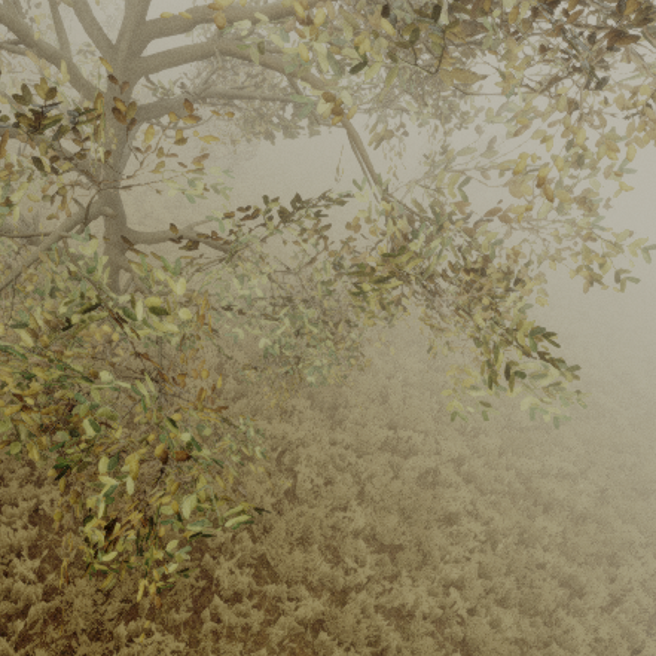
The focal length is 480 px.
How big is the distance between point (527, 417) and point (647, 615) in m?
4.58

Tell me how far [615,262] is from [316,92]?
33.9 m

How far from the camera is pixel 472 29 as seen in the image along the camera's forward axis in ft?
12.3

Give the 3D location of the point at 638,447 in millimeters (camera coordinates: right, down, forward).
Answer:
(8212, 3224, 13162)

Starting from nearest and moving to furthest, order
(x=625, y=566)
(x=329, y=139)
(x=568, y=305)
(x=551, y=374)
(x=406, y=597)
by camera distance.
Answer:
1. (x=551, y=374)
2. (x=406, y=597)
3. (x=625, y=566)
4. (x=568, y=305)
5. (x=329, y=139)

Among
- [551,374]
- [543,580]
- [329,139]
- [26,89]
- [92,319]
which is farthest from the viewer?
[329,139]

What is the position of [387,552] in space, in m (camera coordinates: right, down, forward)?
(0.91, 3.52, 7.27)

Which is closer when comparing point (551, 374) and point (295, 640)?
point (551, 374)

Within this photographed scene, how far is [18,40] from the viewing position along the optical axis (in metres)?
5.05

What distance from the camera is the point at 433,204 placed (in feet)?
19.8

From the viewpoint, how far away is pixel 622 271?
17.0 ft

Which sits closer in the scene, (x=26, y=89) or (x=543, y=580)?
(x=26, y=89)

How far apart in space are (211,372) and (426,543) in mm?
4926

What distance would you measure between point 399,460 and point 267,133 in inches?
258

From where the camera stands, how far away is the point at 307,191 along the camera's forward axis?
838 inches

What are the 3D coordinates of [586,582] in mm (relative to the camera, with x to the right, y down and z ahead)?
(4682, 4663, 8744)

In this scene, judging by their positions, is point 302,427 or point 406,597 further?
point 302,427

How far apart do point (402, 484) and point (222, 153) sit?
14568 mm

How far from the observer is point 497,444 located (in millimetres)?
10781

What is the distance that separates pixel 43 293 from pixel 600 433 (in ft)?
42.6

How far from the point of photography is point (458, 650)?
6.50 m

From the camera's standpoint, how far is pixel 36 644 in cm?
489
